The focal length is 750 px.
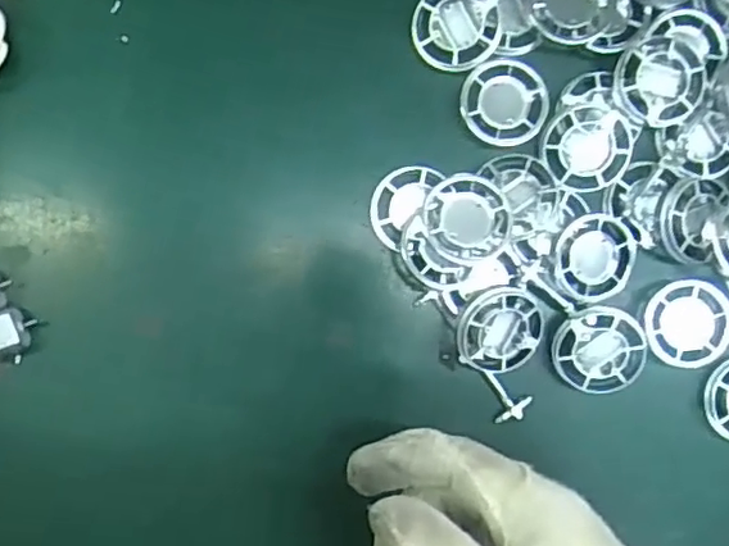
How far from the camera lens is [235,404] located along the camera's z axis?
13.57 inches

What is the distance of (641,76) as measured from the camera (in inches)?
13.31

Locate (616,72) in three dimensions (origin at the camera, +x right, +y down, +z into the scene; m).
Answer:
(0.112, -0.089, 0.337)

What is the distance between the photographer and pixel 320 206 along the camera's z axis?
346mm

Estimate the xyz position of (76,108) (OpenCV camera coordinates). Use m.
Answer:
(-0.130, -0.075, 0.335)

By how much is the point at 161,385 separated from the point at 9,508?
0.274ft

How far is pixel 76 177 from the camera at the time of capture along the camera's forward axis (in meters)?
0.340

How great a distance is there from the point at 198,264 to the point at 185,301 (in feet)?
0.060

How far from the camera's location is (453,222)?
31.9cm

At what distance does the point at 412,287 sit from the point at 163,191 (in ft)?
0.405

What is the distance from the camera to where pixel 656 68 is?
33.8cm

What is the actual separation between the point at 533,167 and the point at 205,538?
0.732 feet

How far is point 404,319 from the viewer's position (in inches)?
13.32

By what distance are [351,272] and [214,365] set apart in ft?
0.252

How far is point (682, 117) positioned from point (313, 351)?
0.197 metres

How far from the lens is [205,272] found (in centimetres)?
34.8

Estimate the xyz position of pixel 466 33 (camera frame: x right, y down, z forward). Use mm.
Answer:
(45, -106, 334)

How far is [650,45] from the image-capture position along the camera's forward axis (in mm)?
338
